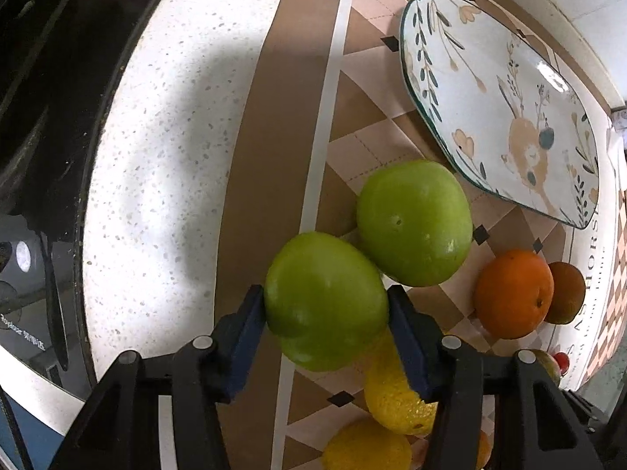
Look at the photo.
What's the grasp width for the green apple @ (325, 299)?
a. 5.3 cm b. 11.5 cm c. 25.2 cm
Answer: a
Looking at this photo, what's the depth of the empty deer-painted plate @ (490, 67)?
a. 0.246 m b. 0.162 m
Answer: b
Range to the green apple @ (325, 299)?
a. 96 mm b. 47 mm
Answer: a
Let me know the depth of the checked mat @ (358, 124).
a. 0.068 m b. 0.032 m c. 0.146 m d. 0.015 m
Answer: c
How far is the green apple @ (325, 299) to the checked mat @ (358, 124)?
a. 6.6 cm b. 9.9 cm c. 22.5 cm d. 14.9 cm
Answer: b
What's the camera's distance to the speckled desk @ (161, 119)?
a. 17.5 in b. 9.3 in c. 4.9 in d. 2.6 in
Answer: c
